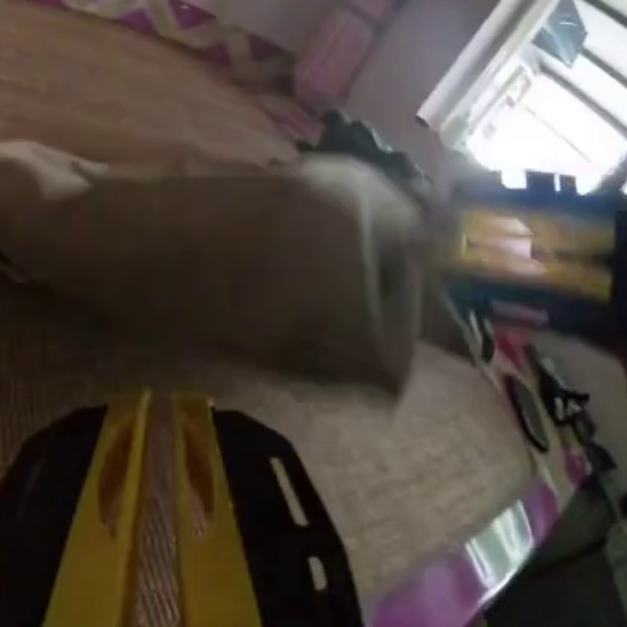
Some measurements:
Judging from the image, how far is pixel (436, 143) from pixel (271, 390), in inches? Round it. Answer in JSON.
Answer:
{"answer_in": 67}
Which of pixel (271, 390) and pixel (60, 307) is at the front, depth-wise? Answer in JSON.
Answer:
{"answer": "pixel (60, 307)"}
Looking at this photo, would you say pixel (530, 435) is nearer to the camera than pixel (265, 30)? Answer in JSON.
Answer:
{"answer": true}
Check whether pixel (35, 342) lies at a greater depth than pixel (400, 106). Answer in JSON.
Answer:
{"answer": false}
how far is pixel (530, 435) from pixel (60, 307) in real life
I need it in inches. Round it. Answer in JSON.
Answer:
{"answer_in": 34}
